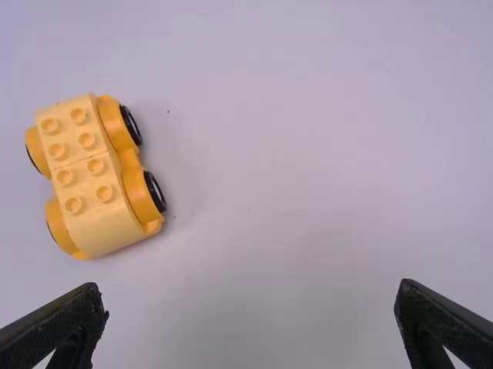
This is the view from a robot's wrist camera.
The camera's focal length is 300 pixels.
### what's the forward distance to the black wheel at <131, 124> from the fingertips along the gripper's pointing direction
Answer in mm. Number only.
111

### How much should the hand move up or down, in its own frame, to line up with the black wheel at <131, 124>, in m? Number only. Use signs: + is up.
0.027

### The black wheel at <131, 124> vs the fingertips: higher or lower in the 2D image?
higher

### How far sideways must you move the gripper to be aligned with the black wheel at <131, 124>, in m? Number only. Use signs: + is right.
-0.072

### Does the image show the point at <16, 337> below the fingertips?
yes

